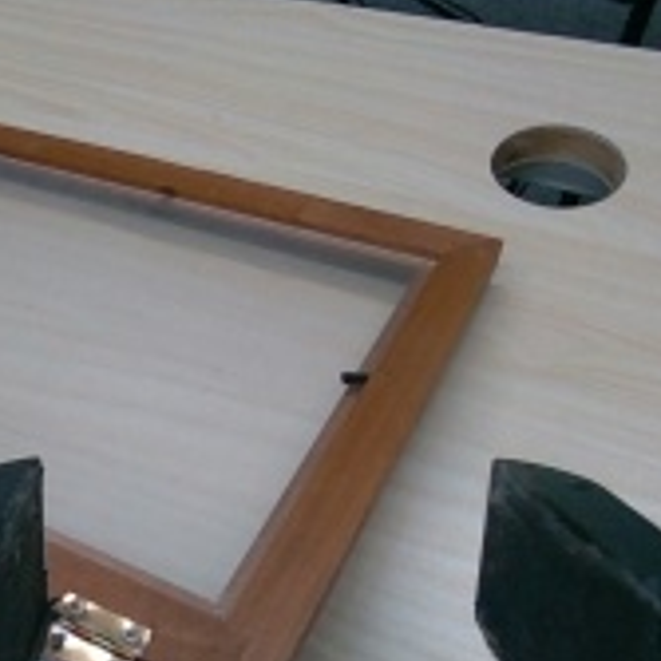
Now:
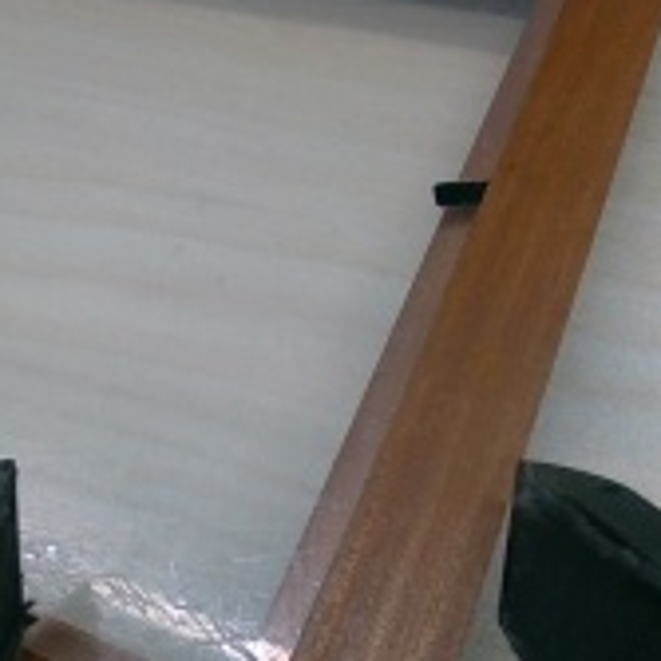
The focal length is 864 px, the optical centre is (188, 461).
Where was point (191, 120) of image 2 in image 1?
[211, 323]
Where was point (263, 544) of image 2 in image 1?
[234, 565]
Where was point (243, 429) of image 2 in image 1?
[228, 501]
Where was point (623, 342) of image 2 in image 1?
[447, 470]
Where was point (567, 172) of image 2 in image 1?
[411, 373]
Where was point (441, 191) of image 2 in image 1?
[345, 376]
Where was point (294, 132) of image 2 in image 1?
[272, 336]
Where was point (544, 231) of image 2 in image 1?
[394, 401]
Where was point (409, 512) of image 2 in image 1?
[310, 526]
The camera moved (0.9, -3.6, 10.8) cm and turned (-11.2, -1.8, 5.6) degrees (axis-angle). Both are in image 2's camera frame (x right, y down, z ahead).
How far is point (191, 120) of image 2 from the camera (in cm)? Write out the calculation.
Match in image 1: (211, 323)
Lens distortion: small
Without the rotation = (211, 323) rotated by (11.2, 1.8, -5.6) degrees = (217, 139)
Disparity in x = 217 - 191 = 26 px
Pixels from centre = 217 - 188 = 29 px
Depth = (focal length * move right - pixels from centre * move ahead) / disparity = (864 * 0.9 - 29 * 10.8) / 26 = (777.6 - 313.2) / 26 = 464.4 / 26 = 17.9 cm
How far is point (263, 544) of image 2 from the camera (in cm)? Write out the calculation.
Match in image 1: (234, 565)
Lens distortion: small
Without the rotation = (234, 565) rotated by (11.2, 1.8, -5.6) degrees = (263, 389)
Disparity in y = 389 - 544 = -155 px
Pixels from centre = 389 - 461 = -72 px
Depth = (focal length * move down - pixels from centre * move ahead) / disparity = (864 * (-3.6) - (-72) * 10.8) / (-155) = (-3110.4 - (-777.6)) / (-155) = -2332.8 / (-155) = 15.1 cm
